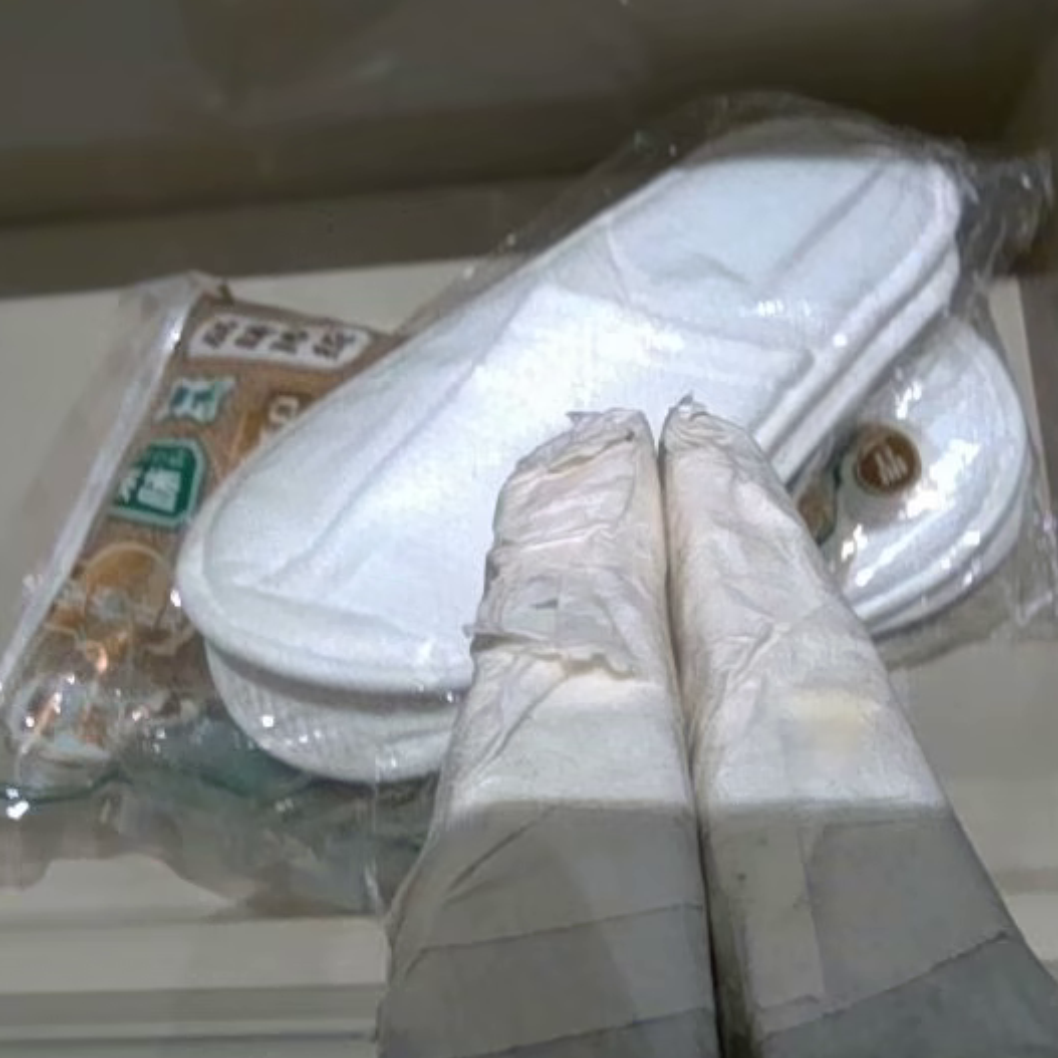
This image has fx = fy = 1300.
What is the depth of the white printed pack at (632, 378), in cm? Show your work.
Real size ≈ 25.5 cm
Endpoints: (230, 706), (921, 143)
Size in the image = √((921 − 230)² + (706 − 143)²) = 891 px
Distance from the camera = focal length × real size ÷ size in the image = 1300 × 25.5 ÷ 891 = 37.2 cm
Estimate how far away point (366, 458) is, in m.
0.333
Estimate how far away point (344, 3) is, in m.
0.383
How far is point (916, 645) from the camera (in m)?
0.436
